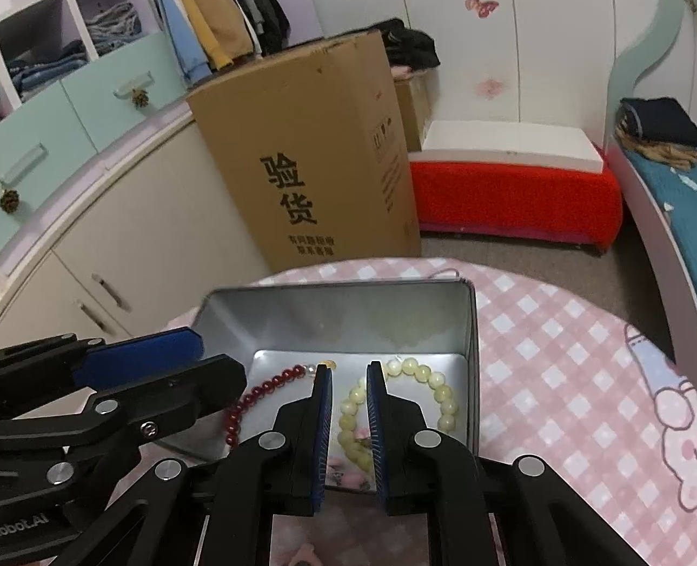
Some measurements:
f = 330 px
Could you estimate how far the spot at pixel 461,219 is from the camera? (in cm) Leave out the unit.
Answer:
115.2
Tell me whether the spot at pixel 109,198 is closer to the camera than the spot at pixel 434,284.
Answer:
Nope
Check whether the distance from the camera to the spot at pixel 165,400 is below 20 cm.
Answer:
Yep
